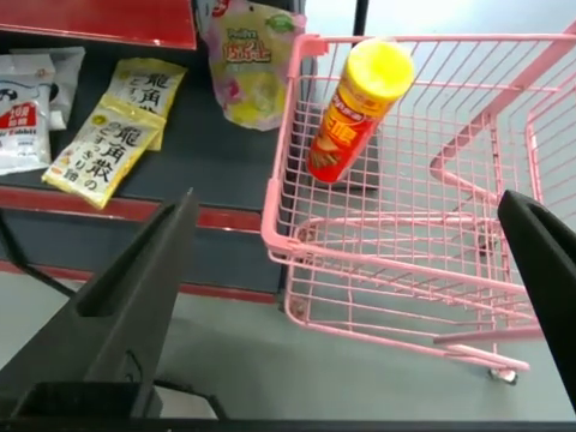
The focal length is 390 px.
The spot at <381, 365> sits 1029 mm from the camera.
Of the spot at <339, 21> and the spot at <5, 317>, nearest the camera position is the spot at <5, 317>.
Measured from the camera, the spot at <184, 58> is 754 mm away.
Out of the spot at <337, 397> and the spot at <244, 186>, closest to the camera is the spot at <244, 186>.
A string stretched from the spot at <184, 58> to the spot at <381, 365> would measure 864 mm.
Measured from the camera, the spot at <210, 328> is 1084 mm away.
